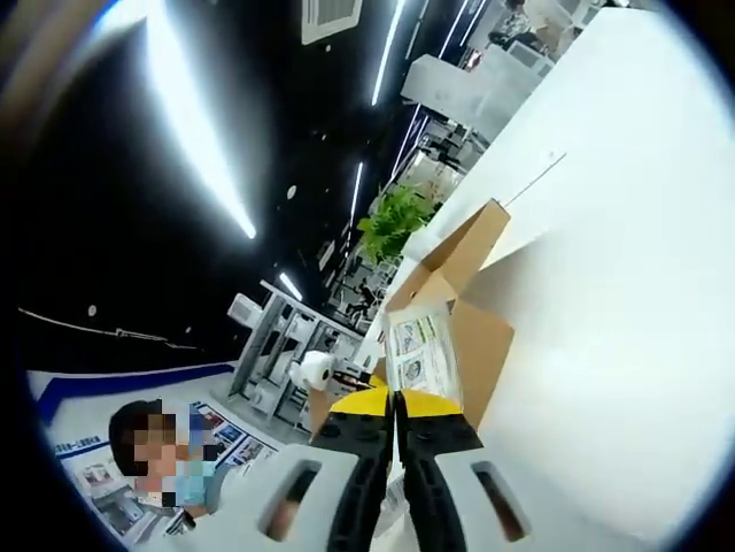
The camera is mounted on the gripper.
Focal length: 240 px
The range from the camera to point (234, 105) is 136cm.
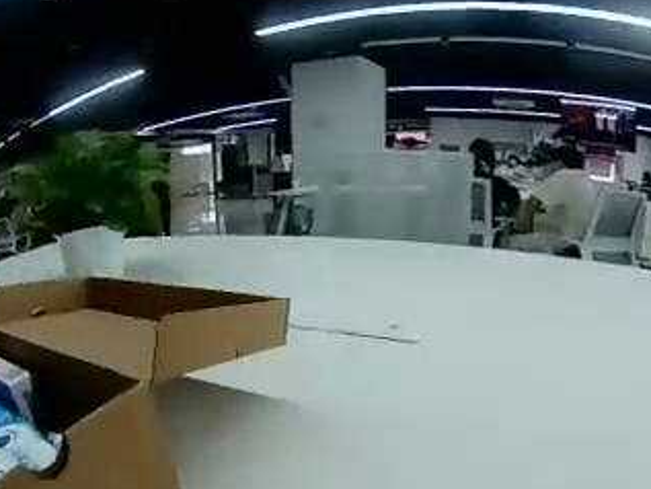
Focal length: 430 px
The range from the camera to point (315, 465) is 22cm.
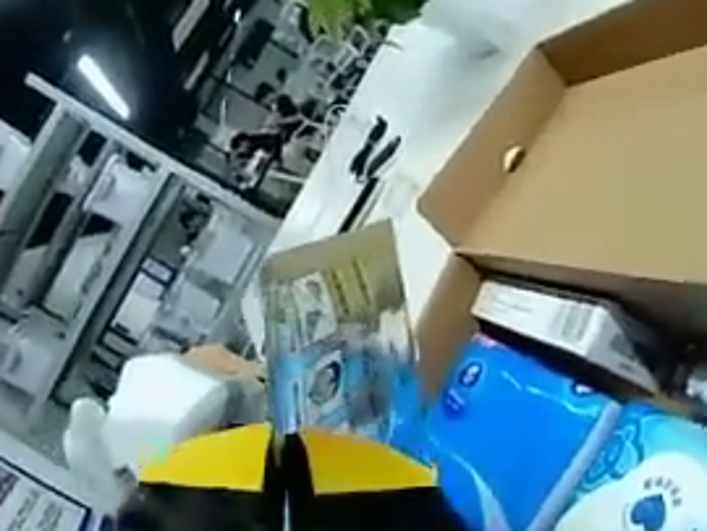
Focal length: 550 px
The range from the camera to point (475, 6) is 67cm.
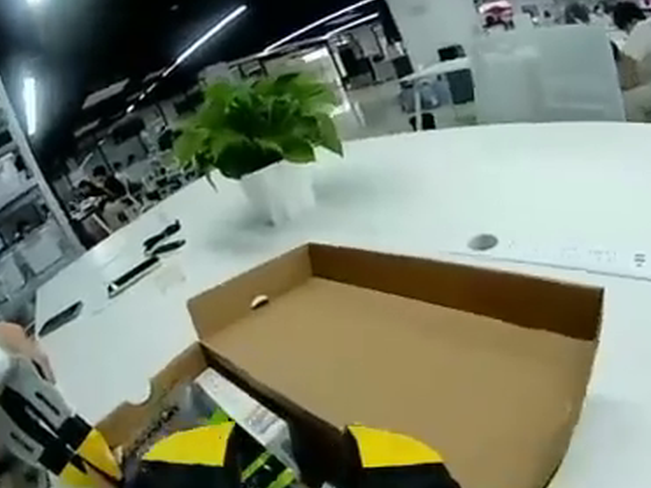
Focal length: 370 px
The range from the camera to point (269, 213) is 79cm.
